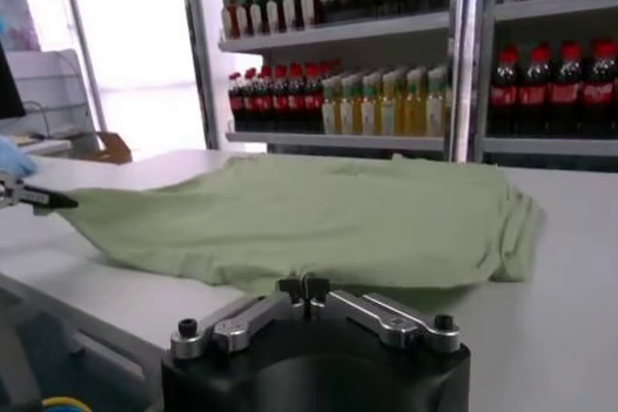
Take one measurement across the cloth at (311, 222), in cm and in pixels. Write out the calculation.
Real span ≈ 57.7 cm
Opposite edges: (78, 230), (540, 216)
Span in pixels = √((540 − 78)² + (230 − 216)²) = 462 px
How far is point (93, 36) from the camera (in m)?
2.875
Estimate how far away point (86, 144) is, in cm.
313.4
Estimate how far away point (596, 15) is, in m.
1.145
